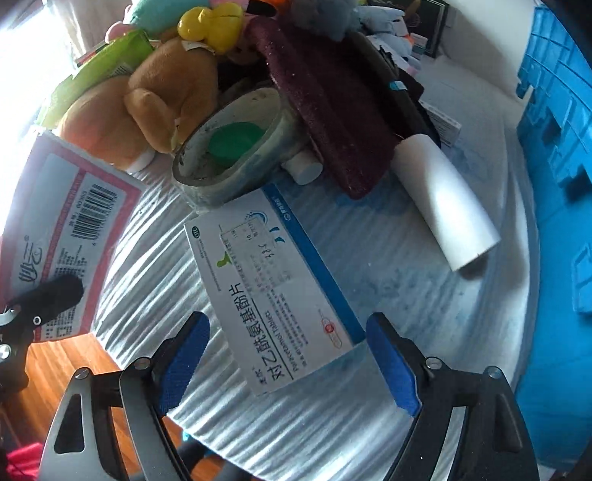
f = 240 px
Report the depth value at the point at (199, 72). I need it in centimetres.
13.4
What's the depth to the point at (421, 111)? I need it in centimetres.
16.0
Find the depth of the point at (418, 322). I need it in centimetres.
12.3
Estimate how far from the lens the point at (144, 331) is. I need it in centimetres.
12.8
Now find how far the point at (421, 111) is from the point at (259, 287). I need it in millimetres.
190
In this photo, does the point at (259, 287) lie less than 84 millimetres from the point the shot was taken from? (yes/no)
no
